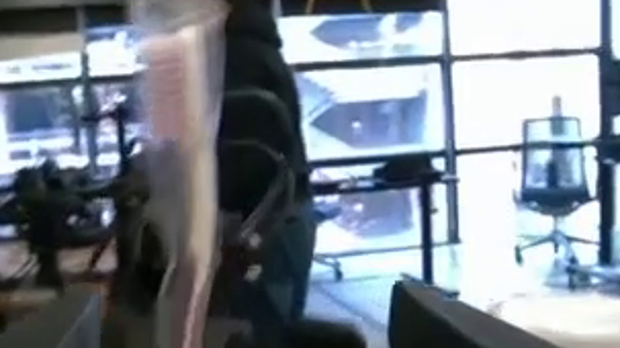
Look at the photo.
Quick sanity check: point (248,344) more than 0.14 m out from the camera? True or false?
true
Find the distance between point (365,3) and the camera. Tell me briefly.
The range from the camera to point (365,3) is 4.68 m.
Pick the farther one: point (563,27) or point (471,283). Tell me briefly.
Of point (563,27) and point (471,283), the more distant from the viewpoint is point (563,27).
distance camera point (504,230)
Tell me briefly.
Along the camera's viewing axis, point (504,230) is 4.94 m out.
How far is point (504,230) away from point (471,283)? Tell me briefly.
The estimated distance from point (471,283) to point (504,230) is 0.82 m.
